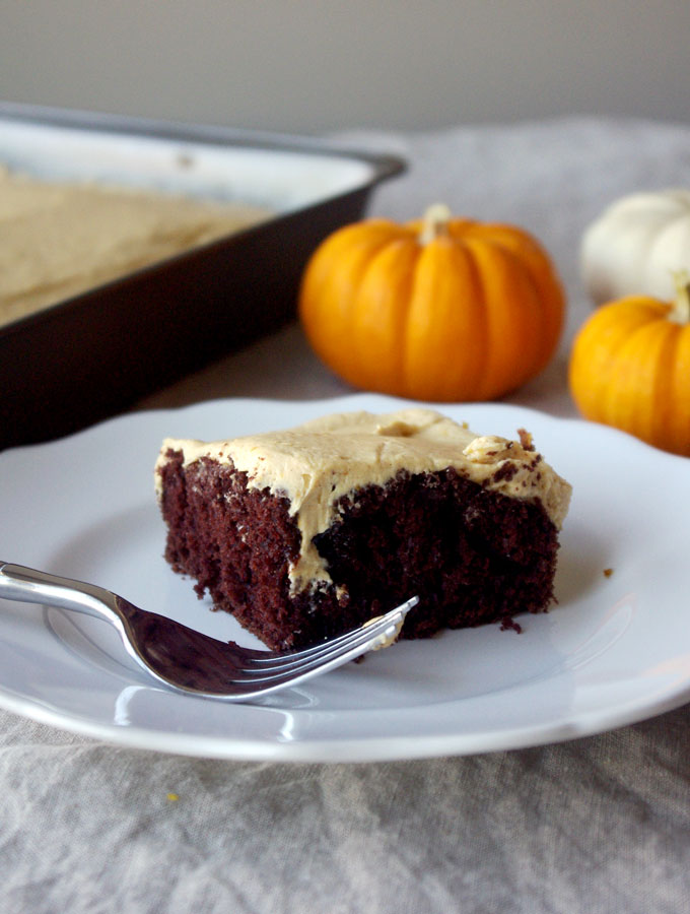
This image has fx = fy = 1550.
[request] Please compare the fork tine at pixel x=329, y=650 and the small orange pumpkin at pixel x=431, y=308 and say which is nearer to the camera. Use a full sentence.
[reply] Comparing the fork tine at pixel x=329, y=650 and the small orange pumpkin at pixel x=431, y=308, the smaller distance from the camera belongs to the fork tine.
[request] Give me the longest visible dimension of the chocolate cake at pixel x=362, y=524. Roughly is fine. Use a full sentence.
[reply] The longest side of the chocolate cake at pixel x=362, y=524 is approximately 9 cm.
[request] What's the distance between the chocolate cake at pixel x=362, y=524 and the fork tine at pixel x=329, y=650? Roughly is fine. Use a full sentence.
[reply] The segment joining the chocolate cake at pixel x=362, y=524 and the fork tine at pixel x=329, y=650 has a length of 4 cm.
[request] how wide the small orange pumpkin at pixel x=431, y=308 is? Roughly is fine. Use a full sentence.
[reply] The real width of the small orange pumpkin at pixel x=431, y=308 is roughly 8 cm.
